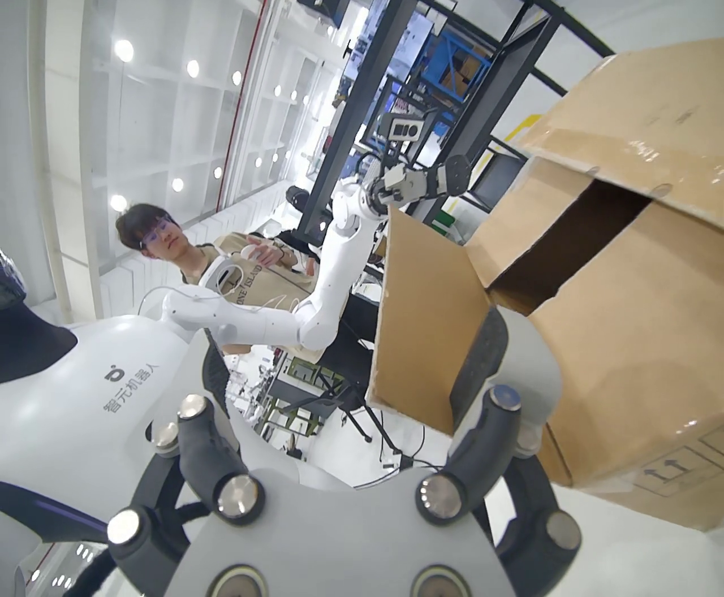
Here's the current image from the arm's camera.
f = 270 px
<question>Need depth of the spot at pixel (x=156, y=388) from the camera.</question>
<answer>35 cm</answer>
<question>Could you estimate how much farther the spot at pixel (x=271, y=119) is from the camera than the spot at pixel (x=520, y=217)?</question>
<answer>459 cm</answer>
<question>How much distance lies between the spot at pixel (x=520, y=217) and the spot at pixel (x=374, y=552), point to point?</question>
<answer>29 cm</answer>
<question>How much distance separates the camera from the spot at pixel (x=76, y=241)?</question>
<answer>266 cm</answer>
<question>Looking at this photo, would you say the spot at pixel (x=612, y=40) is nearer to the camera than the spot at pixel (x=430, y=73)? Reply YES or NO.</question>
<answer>YES</answer>
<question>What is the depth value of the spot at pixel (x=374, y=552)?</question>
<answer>5 cm</answer>
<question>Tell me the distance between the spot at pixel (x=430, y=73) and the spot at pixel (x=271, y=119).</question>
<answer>314 cm</answer>
